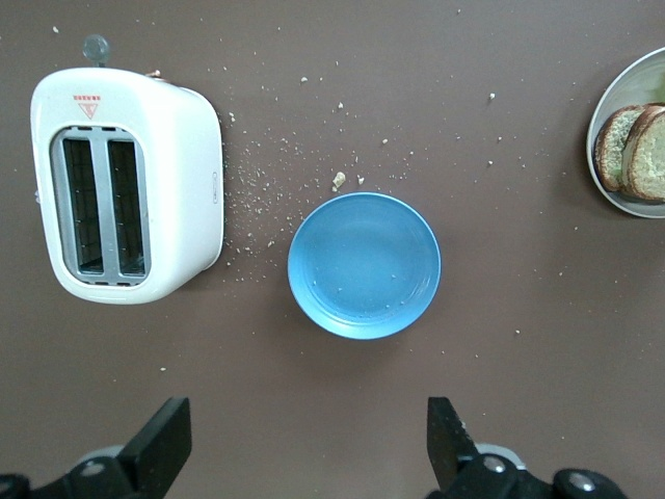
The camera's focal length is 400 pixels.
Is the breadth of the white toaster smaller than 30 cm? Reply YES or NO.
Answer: YES
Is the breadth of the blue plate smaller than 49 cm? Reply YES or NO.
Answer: YES
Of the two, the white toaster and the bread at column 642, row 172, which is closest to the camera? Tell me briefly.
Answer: The white toaster, it seems.
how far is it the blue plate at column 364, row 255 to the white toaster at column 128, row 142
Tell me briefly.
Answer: ~30.4 cm
